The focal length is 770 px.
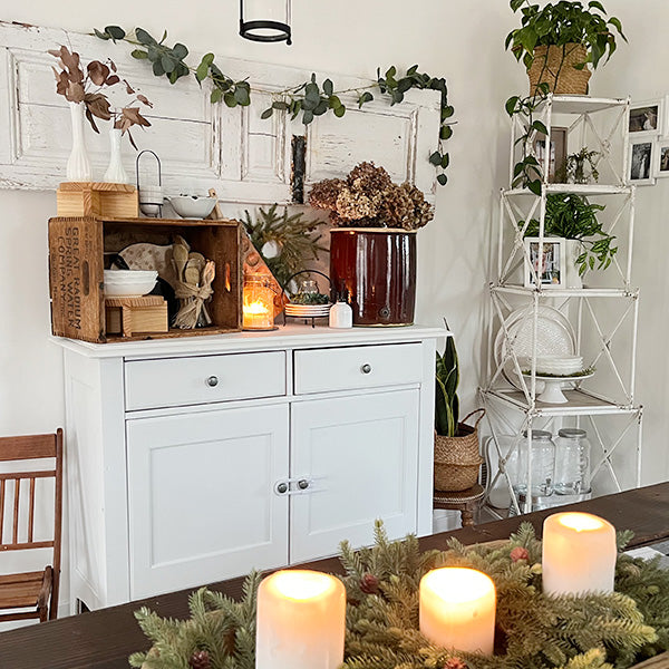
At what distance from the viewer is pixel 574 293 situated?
9.47ft

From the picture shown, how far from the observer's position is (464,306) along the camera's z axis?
3.22 m

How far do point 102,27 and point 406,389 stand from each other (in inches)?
59.3

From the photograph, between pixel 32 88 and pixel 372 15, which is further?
pixel 372 15

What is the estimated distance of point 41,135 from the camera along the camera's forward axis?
2.30 metres

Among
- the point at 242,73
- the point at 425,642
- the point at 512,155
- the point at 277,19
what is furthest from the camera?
the point at 512,155

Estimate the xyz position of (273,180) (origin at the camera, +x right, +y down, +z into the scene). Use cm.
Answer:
(-21, -54, 269)

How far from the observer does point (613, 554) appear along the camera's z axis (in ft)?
2.93

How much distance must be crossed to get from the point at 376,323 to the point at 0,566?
1.42m

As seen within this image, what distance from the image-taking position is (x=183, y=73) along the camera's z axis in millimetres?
2439

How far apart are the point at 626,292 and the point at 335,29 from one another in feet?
4.78

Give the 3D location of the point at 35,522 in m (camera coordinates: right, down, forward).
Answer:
(-0.95, 0.59, 2.43)

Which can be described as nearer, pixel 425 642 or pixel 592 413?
pixel 425 642

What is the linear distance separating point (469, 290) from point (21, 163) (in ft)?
5.91

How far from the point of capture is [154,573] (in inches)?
85.5

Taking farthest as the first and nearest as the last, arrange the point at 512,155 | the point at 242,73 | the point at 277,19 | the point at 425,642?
the point at 512,155, the point at 242,73, the point at 277,19, the point at 425,642

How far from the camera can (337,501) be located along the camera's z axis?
8.09 feet

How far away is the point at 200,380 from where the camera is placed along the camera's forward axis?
7.23 ft

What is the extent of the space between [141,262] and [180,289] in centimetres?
17

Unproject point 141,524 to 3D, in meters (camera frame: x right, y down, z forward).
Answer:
(-0.54, 0.53, 2.15)

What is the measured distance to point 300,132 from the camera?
8.92ft

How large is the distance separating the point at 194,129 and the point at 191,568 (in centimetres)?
139

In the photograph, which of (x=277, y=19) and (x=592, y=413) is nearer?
(x=277, y=19)
